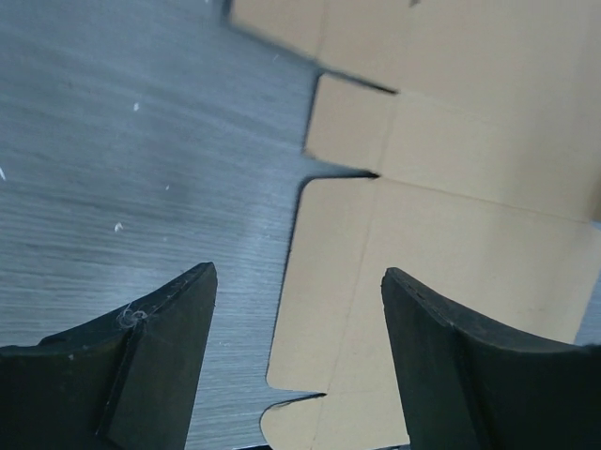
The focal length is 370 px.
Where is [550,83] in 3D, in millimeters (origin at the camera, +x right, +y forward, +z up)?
(215, 313, 123)

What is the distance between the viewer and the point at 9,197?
17.3cm

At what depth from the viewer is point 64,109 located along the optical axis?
17.6 centimetres

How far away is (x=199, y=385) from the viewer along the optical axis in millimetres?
244

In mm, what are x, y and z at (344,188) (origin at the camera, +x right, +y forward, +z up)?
(32, 269, 28)

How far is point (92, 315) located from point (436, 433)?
18.6 centimetres

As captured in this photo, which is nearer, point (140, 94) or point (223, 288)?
point (140, 94)

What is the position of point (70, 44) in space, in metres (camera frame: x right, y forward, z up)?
(-0.109, 0.173, 0.087)

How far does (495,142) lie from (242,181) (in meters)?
0.21

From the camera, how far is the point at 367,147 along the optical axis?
27.2cm

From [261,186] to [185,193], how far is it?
48mm

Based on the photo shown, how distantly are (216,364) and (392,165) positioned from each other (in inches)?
7.64

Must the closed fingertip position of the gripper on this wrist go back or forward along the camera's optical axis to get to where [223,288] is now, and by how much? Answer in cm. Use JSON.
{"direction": "forward", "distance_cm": 8.8}

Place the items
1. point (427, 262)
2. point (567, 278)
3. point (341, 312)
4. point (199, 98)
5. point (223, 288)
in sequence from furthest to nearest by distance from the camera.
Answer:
point (567, 278), point (427, 262), point (341, 312), point (223, 288), point (199, 98)

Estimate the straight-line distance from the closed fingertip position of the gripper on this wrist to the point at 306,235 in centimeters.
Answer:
11.2

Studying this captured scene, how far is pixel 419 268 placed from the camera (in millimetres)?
320

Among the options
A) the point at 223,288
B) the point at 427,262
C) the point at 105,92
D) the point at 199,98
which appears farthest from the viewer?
the point at 427,262

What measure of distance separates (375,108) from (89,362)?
0.821ft

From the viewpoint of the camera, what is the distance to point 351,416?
0.32 meters

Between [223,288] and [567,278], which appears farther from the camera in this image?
[567,278]

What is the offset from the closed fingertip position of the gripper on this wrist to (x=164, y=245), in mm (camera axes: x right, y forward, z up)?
(-77, 64, 6)

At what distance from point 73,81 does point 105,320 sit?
142 millimetres

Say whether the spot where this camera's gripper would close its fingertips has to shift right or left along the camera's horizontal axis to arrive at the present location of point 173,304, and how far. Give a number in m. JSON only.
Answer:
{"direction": "left", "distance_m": 0.033}

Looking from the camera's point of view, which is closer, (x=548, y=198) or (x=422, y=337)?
(x=422, y=337)

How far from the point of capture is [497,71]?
296 mm

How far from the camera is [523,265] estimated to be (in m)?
0.35

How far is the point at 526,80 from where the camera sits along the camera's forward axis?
30.5cm
